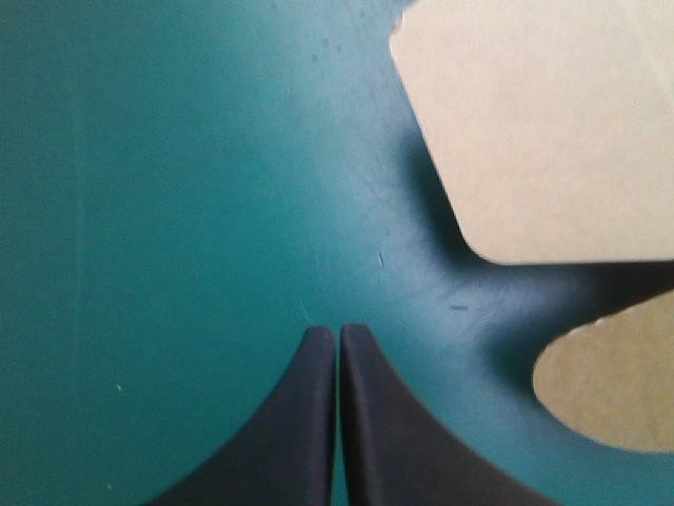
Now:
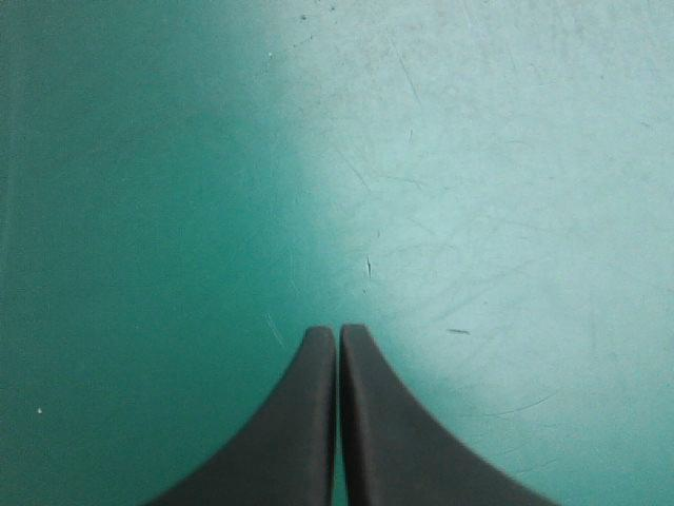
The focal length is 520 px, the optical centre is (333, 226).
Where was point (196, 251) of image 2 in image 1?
[236, 255]
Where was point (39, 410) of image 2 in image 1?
[111, 395]
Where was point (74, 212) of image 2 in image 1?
[132, 228]
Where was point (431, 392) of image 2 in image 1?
[439, 361]
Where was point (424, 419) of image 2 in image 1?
on the gripper
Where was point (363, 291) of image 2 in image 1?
[378, 280]
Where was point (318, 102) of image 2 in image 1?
[331, 127]
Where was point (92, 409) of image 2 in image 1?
[156, 391]
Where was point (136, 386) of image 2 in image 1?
[192, 370]
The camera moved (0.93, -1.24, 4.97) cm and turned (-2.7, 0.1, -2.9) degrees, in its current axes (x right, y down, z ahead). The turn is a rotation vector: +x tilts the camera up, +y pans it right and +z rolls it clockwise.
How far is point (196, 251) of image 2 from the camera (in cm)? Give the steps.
Match in image 1: (236, 255)
Lens distortion: small
Corrected for the turn = (236, 255) rotated by (2.7, -0.1, 2.9) degrees = (234, 226)
Disparity in x = 234 - 196 = 38 px
Pixels from centre = 234 - 333 = -99 px
Depth = (focal length * move right - pixels from centre * move ahead) / disparity = (520 * 0.93 - (-99) * 4.97) / 38 = (483.6 - (-492.03)) / 38 = 975.63 / 38 = 25.7 cm
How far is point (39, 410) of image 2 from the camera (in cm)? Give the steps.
Match in image 1: (111, 395)
Lens distortion: small
Corrected for the turn = (111, 395) rotated by (2.7, -0.1, 2.9) degrees = (105, 357)
Disparity in x = 105 - 39 = 66 px
Pixels from centre = 105 - 333 = -228 px
Depth = (focal length * move right - pixels from centre * move ahead) / disparity = (520 * 0.93 - (-228) * 4.97) / 66 = (483.6 - (-1133.16)) / 66 = 1616.76 / 66 = 24.5 cm
